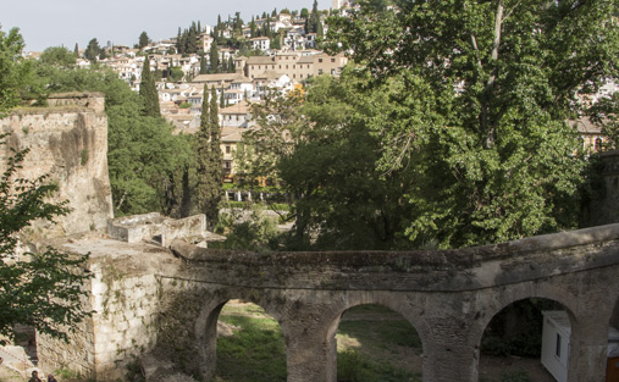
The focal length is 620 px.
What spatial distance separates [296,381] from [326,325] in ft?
5.39

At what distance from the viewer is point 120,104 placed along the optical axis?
4069cm

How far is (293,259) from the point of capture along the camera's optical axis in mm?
14090

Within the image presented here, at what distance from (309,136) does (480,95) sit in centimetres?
1428

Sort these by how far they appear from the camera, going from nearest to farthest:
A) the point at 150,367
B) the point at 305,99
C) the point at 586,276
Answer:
1. the point at 586,276
2. the point at 150,367
3. the point at 305,99

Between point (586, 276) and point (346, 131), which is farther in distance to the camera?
point (346, 131)

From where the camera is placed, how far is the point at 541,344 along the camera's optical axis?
1803cm

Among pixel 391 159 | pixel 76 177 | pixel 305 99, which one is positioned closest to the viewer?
pixel 391 159

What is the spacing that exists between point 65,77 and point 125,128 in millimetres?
4993

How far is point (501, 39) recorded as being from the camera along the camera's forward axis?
18.0 metres

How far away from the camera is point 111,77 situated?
4160 cm

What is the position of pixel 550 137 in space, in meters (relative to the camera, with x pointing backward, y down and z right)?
(-16.37, -1.43, 6.39)

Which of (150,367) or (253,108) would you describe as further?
(253,108)

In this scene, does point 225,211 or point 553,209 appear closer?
point 553,209

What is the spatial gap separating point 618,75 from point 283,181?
15.3m

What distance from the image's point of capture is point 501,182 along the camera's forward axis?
16.9 metres

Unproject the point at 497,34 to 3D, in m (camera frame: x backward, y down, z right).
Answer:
(-17.59, -4.46, 5.37)

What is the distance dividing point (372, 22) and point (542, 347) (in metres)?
10.9

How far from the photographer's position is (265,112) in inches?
1427

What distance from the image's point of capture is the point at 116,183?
122 ft

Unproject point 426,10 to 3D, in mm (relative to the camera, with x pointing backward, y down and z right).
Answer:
(-17934, -5257, 3410)

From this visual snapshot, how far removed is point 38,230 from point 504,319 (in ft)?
55.8

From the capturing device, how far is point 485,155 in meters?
16.6
